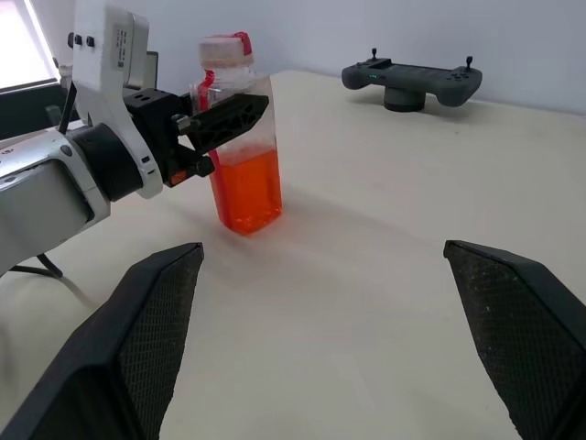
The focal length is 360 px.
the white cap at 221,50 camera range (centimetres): 24.1
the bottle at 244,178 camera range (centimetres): 29.6
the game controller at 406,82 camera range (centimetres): 52.6
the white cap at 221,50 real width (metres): 0.020
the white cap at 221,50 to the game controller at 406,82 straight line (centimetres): 37.0
